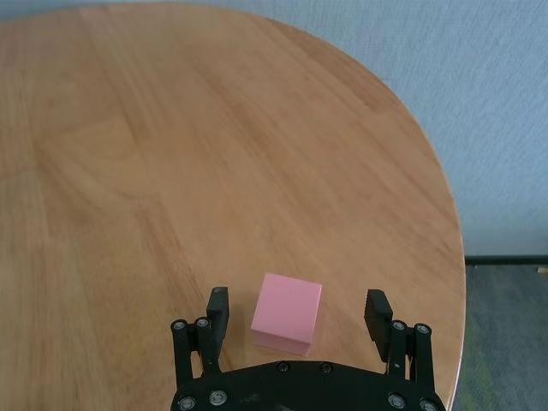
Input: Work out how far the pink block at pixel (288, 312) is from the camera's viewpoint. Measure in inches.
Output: 7 inches, roughly.
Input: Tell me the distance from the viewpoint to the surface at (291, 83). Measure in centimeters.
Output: That's 32 centimeters.
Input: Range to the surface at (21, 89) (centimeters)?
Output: The surface at (21, 89) sits about 32 centimeters away.
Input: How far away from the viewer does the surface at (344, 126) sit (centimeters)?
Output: Its depth is about 29 centimeters.
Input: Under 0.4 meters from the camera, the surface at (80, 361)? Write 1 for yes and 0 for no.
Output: 1
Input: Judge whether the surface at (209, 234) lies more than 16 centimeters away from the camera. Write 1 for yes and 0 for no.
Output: 1
